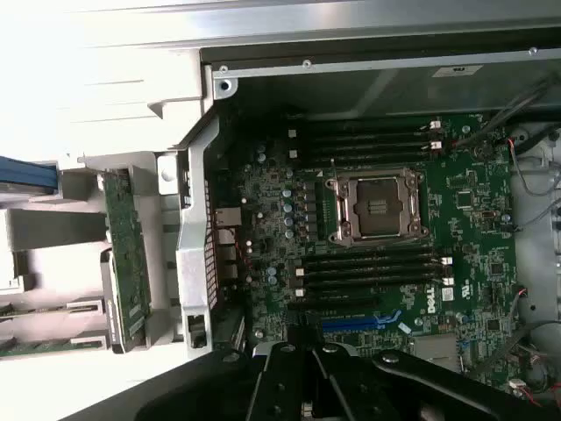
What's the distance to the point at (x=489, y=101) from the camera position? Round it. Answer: Approx. 0.33 meters.
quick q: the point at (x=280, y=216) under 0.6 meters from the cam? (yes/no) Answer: Yes.
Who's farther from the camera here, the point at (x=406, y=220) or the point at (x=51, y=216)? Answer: The point at (x=406, y=220).
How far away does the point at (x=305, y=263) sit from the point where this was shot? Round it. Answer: Approx. 0.35 meters.
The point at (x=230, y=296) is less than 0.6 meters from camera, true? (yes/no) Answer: Yes.
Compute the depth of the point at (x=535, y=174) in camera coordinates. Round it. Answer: Approx. 0.36 meters.
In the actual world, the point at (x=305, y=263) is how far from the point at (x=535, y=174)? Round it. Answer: Approx. 0.26 meters.
